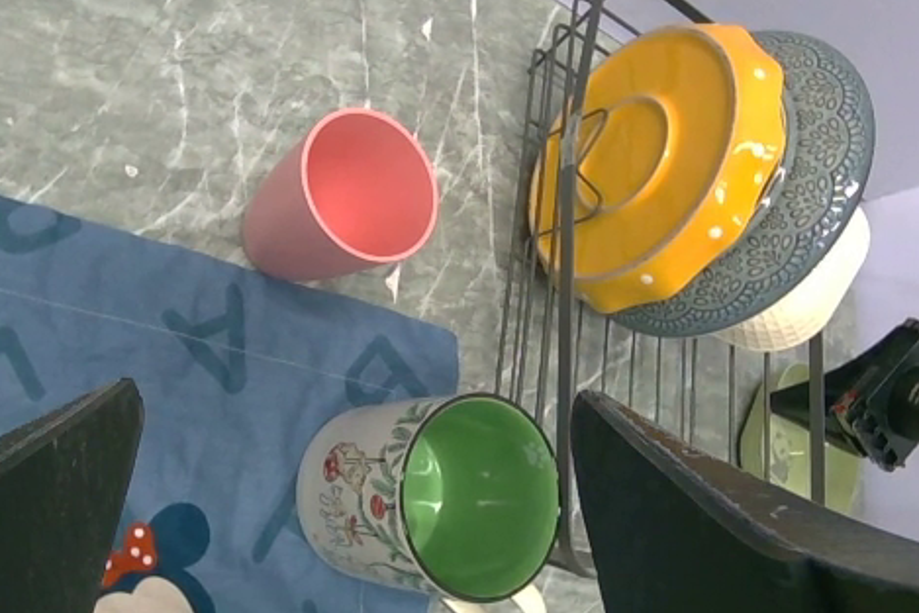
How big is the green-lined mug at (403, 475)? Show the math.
Physical size ~ 14.1 cm
Edge pixels: (316, 435), (552, 545)
Size in pixels = sqrt((552 - 316)**2 + (545 - 435)**2) = 260 px
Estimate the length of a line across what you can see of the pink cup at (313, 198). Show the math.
Physical size ~ 10.6 cm
Edge pixels: (245, 215), (432, 171)
Size in pixels = sqrt((432 - 245)**2 + (215 - 171)**2) = 192 px
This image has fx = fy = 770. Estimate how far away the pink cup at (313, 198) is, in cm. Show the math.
Distance from the camera = focal length * physical size / size in pixels = 770 * 10.6 / 192 = 42.5 cm
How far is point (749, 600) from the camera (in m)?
0.076
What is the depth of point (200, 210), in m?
0.438
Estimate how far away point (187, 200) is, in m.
0.434
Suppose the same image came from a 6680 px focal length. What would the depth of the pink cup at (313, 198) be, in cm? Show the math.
Distance from the camera = focal length * physical size / size in pixels = 6680 * 10.6 / 192 = 368.8 cm
